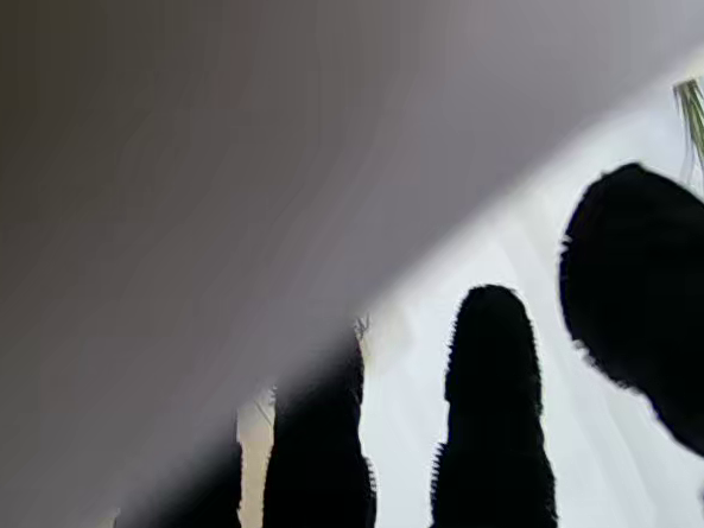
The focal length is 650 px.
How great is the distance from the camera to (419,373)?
0.52 m

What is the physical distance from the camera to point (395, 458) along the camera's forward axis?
478 millimetres

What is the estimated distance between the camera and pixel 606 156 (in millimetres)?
769

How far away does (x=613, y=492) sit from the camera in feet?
1.93

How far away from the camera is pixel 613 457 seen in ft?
1.99

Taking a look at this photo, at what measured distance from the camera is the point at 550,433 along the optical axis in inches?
22.58
